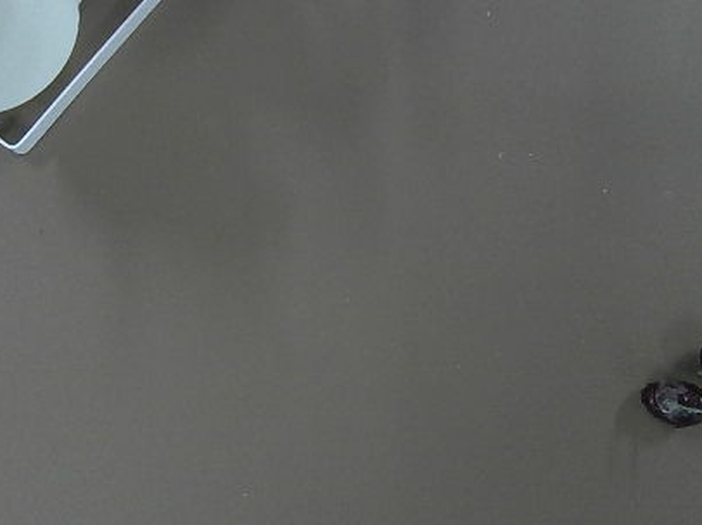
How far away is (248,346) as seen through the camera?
1.288 ft

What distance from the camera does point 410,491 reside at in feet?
1.30

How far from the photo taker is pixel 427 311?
401mm

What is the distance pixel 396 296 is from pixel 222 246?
90mm

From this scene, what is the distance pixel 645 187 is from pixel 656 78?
57 millimetres

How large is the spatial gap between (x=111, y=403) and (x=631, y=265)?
26.5cm

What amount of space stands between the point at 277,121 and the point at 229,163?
32mm

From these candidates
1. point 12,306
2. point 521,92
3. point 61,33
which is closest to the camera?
point 61,33

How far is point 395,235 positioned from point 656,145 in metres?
0.14

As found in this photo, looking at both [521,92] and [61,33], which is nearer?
[61,33]

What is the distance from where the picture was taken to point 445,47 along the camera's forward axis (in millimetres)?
409

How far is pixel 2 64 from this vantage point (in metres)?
0.28

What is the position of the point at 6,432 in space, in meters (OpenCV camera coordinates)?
(-0.165, 0.082, 0.381)

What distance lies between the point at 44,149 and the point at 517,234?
23.9 cm

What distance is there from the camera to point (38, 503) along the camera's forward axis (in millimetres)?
380

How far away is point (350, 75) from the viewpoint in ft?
1.33

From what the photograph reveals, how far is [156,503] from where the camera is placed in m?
0.39

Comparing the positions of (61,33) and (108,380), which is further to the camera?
(108,380)

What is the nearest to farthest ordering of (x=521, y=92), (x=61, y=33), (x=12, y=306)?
(x=61, y=33) → (x=12, y=306) → (x=521, y=92)

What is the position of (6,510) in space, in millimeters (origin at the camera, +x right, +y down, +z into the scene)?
(-164, 118, 379)

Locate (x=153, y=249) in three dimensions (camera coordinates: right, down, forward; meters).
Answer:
(-0.097, -0.006, 0.391)

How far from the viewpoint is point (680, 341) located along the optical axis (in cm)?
41.1
